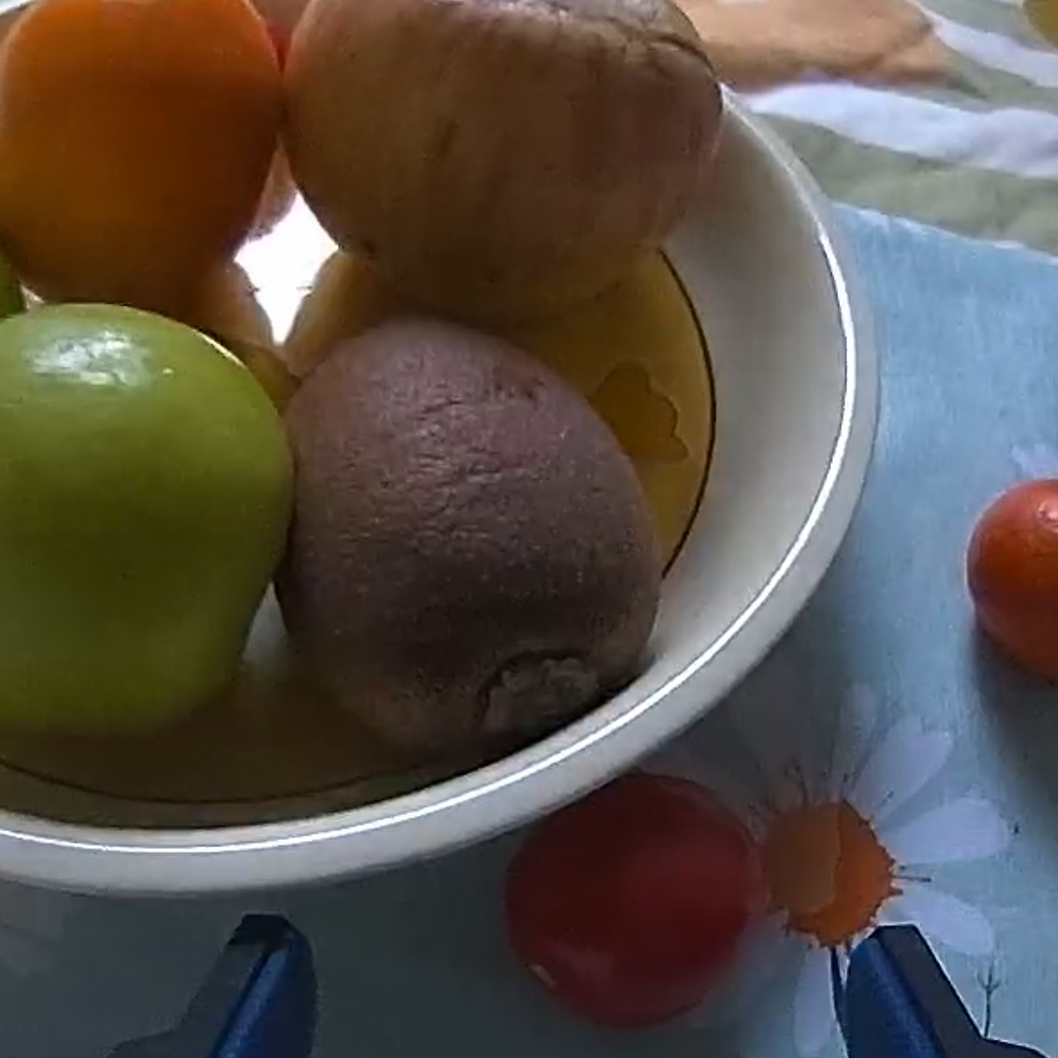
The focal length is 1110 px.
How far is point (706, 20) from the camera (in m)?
0.58
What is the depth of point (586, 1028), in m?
0.14
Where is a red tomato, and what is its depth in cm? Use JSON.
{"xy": [638, 892], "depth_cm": 12.8}
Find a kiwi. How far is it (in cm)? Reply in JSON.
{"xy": [468, 586], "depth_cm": 12.4}
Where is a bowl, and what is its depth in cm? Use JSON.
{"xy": [736, 391], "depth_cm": 18.1}
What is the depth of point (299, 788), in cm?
13.9
